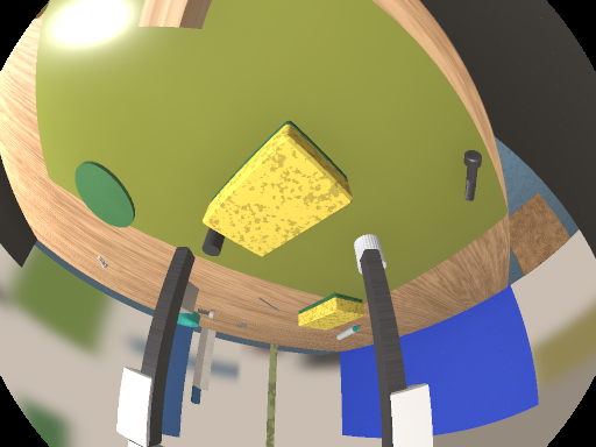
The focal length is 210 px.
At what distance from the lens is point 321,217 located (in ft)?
0.455

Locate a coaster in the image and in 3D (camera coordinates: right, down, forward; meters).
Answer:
(105, 194), at (-0.201, -0.030, 0.150)

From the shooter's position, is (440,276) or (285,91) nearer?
(285,91)

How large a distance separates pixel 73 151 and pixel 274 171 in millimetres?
216

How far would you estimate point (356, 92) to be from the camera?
0.102 metres

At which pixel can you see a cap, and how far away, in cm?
(368, 243), 18.7 cm

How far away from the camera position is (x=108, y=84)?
8.0 centimetres

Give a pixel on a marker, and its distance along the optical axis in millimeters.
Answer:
[348, 332], 446 millimeters

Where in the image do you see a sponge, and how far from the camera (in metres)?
[278,192], 0.124 metres

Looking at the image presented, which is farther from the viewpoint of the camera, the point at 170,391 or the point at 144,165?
the point at 170,391

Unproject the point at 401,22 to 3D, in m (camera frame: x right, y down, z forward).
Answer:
(0.057, -0.110, 0.065)

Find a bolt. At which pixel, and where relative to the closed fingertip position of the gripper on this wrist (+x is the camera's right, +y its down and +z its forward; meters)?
(472, 172), offset (0.153, -0.058, 0.000)

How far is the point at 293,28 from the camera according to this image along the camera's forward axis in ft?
0.246

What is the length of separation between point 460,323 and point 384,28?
75.1 centimetres

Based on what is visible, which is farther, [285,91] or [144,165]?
[144,165]

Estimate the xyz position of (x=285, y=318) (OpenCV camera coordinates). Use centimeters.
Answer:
(-2.5, 19.2, 39.1)

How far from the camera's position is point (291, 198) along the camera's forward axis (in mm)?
127

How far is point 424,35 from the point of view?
68 millimetres

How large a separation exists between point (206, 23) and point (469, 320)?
815 mm

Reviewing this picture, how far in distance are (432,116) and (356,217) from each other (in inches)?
4.10

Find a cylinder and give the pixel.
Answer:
[213, 242]

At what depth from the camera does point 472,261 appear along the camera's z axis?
24.4 centimetres

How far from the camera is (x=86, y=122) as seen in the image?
9.5 cm
